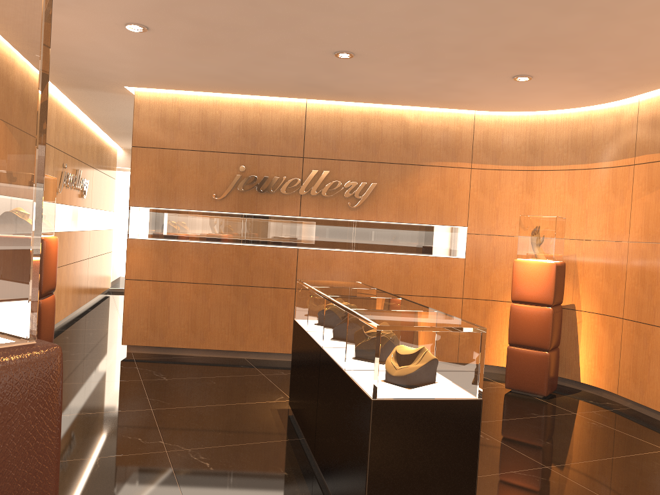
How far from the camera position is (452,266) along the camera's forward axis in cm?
731

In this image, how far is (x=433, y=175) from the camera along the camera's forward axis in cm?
727

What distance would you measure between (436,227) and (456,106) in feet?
4.97

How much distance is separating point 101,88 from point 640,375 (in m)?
7.05

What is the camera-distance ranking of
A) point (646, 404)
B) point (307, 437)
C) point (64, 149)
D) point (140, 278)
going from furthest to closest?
point (64, 149), point (140, 278), point (646, 404), point (307, 437)

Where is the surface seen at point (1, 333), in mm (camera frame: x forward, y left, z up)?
(732, 420, -110)

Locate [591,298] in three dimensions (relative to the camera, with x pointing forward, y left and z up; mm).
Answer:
(6604, -3020, -585)

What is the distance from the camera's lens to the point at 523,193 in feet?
23.5

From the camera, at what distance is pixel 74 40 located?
5320 mm

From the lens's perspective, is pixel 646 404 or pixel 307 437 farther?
pixel 646 404

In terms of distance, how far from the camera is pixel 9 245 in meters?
0.73

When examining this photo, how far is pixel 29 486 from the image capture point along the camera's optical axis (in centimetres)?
73

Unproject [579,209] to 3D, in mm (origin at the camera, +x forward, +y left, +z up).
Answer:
(6769, -2950, 454)

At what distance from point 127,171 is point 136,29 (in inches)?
351

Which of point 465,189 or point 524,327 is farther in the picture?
point 465,189

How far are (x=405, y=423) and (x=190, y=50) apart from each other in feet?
13.4

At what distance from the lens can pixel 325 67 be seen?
5.71 meters

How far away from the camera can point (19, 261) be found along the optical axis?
746mm

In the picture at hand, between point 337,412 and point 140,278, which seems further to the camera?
point 140,278

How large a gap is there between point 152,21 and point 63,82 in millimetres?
2957

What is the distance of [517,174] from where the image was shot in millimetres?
7195

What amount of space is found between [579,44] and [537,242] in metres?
2.32

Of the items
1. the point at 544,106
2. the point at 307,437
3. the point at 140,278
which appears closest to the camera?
the point at 307,437
